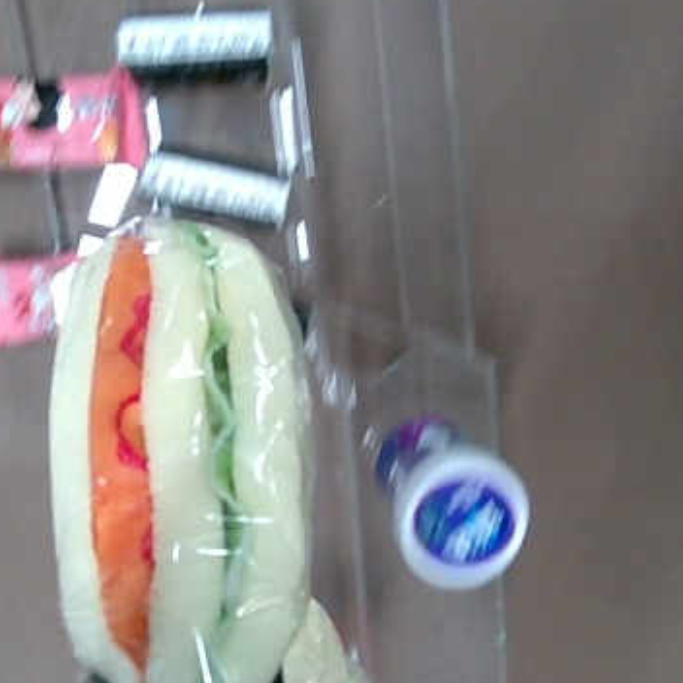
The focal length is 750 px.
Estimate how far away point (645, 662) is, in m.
0.596
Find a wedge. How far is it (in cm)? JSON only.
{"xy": [175, 513], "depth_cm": 13.0}
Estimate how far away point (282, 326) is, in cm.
15.6
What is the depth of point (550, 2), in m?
0.482
